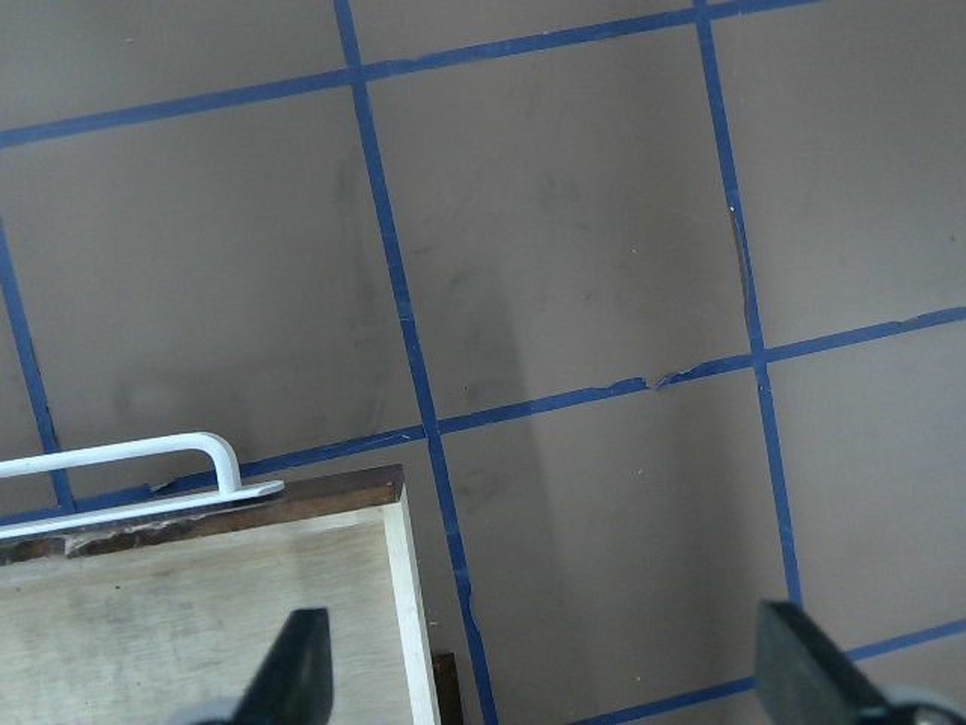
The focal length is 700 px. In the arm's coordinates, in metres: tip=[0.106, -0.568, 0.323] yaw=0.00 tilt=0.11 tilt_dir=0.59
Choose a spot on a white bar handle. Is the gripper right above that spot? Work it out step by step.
White bar handle: pixel (209, 444)
Where the gripper would land: (463, 432)
Offset right in the picture ~ -0.126 m
Offset up in the picture ~ 0.018 m
Picture right, in the arm's axes = (cos(yaw), sin(yaw)) = (cos(0.00), sin(0.00)) = (1.000, 0.000)
Picture up, in the arm's axes = (-sin(yaw), cos(yaw)) = (0.000, 1.000)
Move = offset right * picture right + offset up * picture up = -0.126 * (1.000, 0.000) + 0.018 * (0.000, 1.000) = (-0.126, 0.018) m
New position = tip + move = (0.106, -0.568) + (-0.126, 0.018) = (-0.020, -0.550) m
Length of the move = sqrt((-0.126)**2 + 0.018**2) = 0.127 m
Lined up (within 0.02 m)? 0.127 >= 0.02, so no
